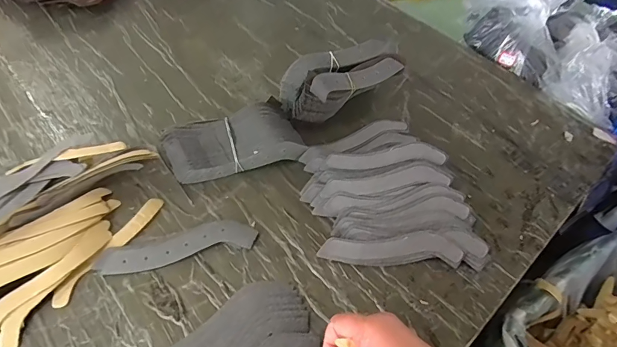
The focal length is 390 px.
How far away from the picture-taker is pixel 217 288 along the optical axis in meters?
0.415

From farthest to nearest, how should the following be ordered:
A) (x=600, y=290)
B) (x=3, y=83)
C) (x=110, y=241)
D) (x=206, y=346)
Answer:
(x=600, y=290) → (x=3, y=83) → (x=110, y=241) → (x=206, y=346)

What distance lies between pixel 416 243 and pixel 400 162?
110 mm

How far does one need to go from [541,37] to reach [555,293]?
1.422 ft

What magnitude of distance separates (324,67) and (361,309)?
0.320 metres

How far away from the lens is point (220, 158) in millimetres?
488

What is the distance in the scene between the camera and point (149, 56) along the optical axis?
63.8 cm

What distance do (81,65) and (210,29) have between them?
0.218m

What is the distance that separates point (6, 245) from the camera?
0.408 m

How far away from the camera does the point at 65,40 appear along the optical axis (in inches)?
25.42

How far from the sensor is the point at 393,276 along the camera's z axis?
435 mm

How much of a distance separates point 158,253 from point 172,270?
0.082 feet

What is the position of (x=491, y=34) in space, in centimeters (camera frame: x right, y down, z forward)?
(33.0, -25.0, 70.3)

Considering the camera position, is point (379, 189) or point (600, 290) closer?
point (379, 189)

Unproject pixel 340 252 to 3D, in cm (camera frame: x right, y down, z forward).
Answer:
(3.6, 8.9, 44.1)

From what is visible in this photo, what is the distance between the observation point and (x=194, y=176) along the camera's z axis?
0.481 meters

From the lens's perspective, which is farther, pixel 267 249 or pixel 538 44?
pixel 538 44

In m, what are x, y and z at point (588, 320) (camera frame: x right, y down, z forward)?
(0.458, 0.240, 0.638)

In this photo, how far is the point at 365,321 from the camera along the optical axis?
33.4 centimetres

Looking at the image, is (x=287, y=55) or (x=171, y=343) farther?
(x=287, y=55)

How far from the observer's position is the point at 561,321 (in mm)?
666

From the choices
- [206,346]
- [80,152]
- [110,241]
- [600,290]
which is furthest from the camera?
[600,290]

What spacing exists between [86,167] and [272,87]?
0.285 m
